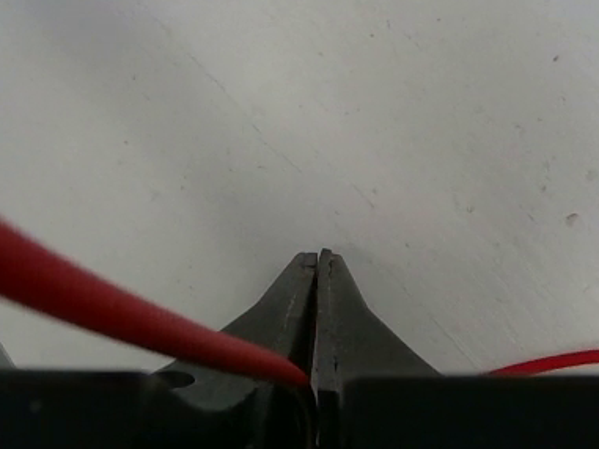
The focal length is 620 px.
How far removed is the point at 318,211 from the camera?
0.528 feet

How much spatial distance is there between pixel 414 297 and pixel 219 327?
0.167 ft

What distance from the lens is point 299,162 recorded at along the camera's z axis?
164 mm

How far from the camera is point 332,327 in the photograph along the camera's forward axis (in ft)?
0.322

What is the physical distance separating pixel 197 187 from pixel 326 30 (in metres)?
0.056

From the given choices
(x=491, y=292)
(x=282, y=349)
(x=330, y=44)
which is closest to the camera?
(x=282, y=349)

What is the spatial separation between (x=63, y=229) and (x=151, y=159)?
32 millimetres

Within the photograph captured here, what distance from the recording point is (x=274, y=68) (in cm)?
17.1

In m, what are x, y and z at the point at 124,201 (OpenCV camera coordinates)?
(-0.049, -0.006, 0.176)

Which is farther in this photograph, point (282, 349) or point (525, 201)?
point (525, 201)

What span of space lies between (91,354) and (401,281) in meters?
0.086

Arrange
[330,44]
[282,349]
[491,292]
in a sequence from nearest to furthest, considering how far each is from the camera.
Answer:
[282,349] → [491,292] → [330,44]

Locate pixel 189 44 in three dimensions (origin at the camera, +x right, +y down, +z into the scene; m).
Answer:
(-0.032, -0.052, 0.179)

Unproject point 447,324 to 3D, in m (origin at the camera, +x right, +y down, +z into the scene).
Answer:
(0.036, 0.024, 0.148)

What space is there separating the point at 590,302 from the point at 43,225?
0.486 ft

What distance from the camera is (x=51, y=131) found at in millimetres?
186

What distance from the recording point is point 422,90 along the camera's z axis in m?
0.159

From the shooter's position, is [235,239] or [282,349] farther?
[235,239]

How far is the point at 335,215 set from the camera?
159mm

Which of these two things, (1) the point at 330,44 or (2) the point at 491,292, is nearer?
(2) the point at 491,292

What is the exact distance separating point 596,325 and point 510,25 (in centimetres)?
7.9

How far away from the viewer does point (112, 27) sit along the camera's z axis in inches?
7.37

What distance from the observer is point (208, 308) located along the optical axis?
164 mm
